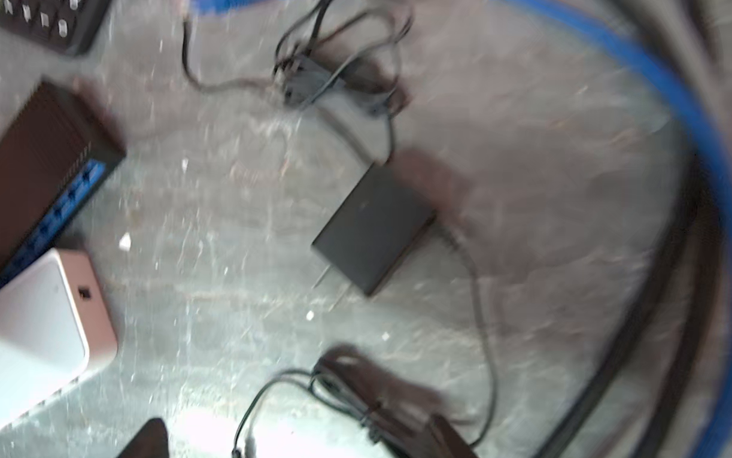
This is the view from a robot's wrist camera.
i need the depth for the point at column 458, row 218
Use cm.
Around 20.2 cm
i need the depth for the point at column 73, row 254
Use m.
Around 0.222 m
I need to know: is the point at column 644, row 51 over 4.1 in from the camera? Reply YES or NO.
YES
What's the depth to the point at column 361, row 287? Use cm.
Around 18.1 cm
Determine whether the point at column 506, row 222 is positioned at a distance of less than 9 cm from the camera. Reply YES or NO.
NO
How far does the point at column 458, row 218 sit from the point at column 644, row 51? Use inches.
Around 3.9 in
